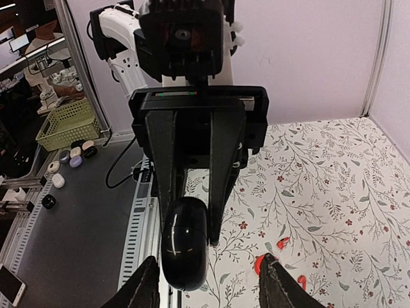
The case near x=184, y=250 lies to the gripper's left.
